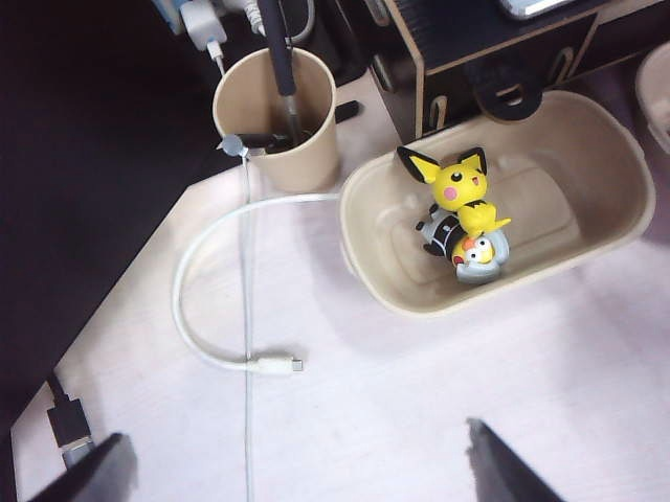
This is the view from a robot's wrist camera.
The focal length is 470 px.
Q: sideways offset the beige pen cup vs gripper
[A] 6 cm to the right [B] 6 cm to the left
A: [B] 6 cm to the left
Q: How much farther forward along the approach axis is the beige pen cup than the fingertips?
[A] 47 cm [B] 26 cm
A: [B] 26 cm
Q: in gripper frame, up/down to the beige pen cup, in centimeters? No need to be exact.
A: 1 cm up
